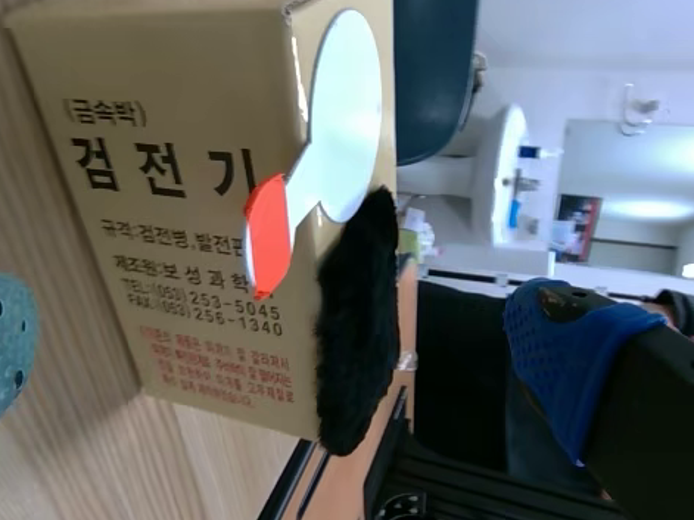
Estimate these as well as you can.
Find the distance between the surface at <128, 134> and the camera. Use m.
approx. 0.185 m
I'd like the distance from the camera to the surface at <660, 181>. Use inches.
approx. 108.6 in
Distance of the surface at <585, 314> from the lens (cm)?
approx. 9.3 cm
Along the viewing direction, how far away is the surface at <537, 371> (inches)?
approx. 4.2 in
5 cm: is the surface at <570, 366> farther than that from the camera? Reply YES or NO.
YES
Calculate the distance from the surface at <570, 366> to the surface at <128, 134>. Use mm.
approx. 152 mm
